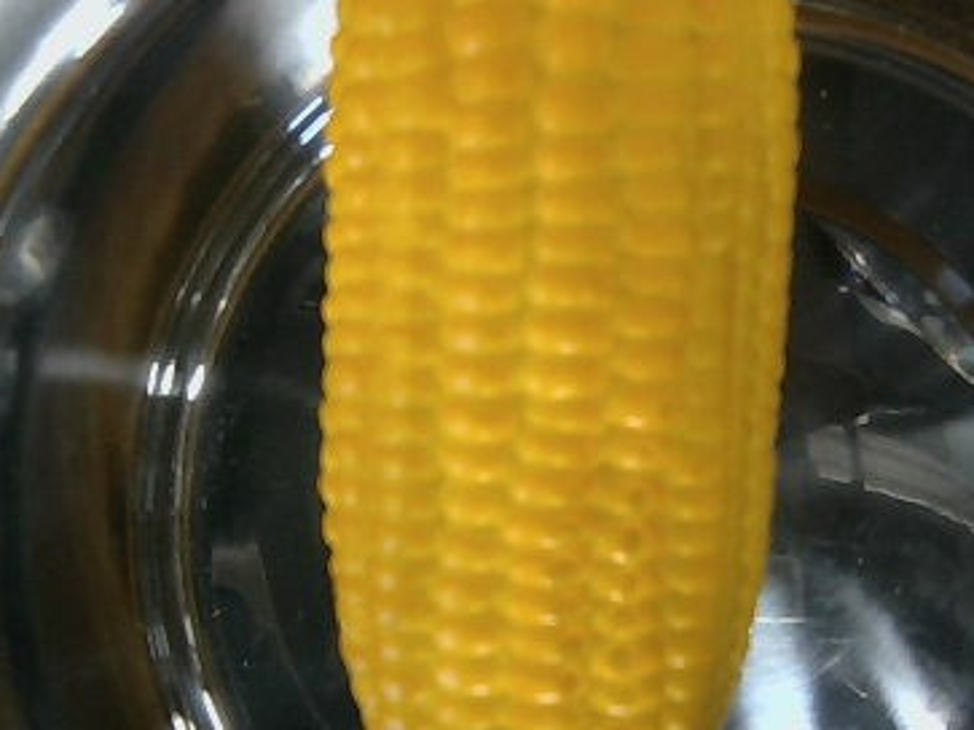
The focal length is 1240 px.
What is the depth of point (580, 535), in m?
0.129
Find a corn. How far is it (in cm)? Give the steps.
Location: (559, 371)
Opposite edges: (320, 413), (776, 418)
Apparent size = sqrt((776 - 320)^2 + (418 - 413)^2) = 456 px
Actual size ≈ 5.1 cm
Depth = focal length * actual size / apparent size = 1240 * 5.1 / 456 = 13.9 cm
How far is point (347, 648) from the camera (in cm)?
14.2
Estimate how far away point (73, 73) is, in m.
0.173
